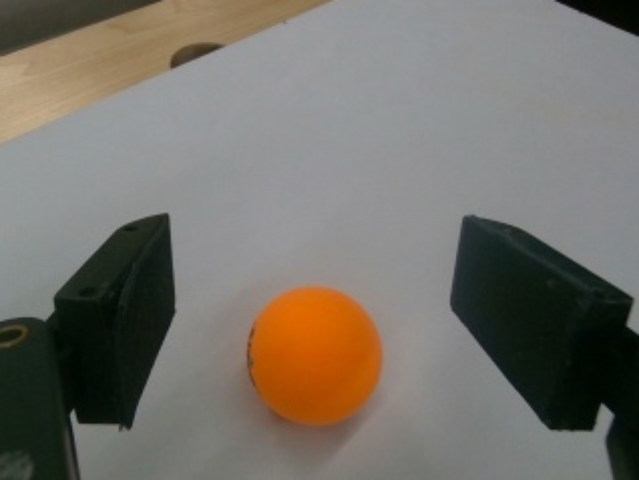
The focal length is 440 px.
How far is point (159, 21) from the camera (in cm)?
31.2
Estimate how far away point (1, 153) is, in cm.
19.7
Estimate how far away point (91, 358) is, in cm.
7.0
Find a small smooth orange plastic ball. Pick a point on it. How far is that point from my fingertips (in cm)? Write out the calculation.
Where the fingertips would meet: at (308, 263), depth ≈ 11.2 cm
Small smooth orange plastic ball: at (314, 344), depth ≈ 11.7 cm
Forward = object depth - fingertip depth = 11.7 - 11.2 = 0.5 cm
Right of the fingertips ≈ 0.2 cm
Down from the fingertips ≈ 2.2 cm
Total distance = sqrt(forward^2 + right^2 + down^2) = sqrt(0.5^2 + 0.2^2 + 2.2^2) = 2.3 cm
